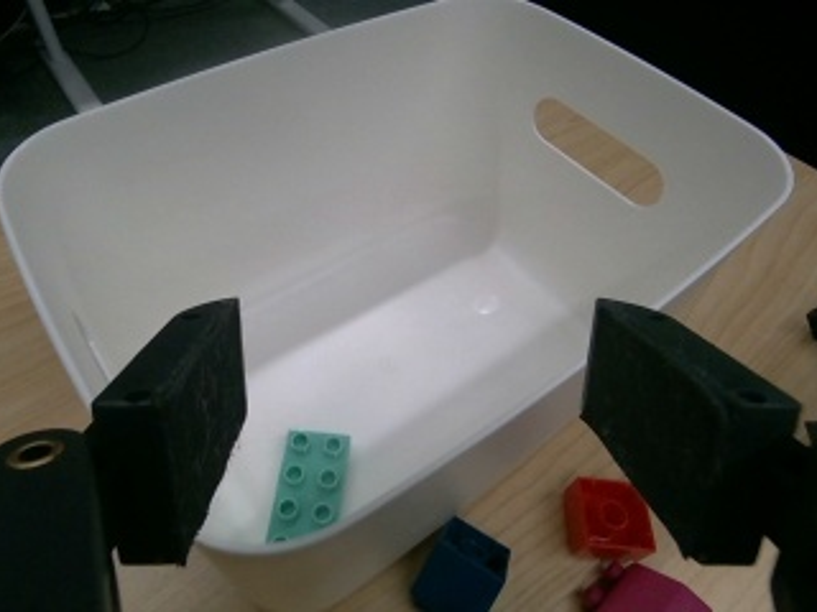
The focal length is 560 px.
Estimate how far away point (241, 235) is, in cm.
29.4
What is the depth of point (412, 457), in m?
0.281
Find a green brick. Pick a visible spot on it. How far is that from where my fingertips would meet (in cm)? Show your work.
Where the fingertips would meet: pixel (410, 343), depth ≈ 11.4 cm
Green brick: pixel (312, 480), depth ≈ 25.9 cm
Forward = object depth - fingertip depth = 25.9 - 11.4 = 14.5 cm
Right of the fingertips ≈ -3.3 cm
Down from the fingertips ≈ 7.4 cm
Straight-line distance = sqrt(forward^2 + right^2 + down^2) = sqrt(14.5^2 + (-3.3)^2 + 7.4^2) = 16.6 cm
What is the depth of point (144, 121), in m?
0.219
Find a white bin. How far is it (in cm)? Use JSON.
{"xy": [330, 182], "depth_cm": 30.8}
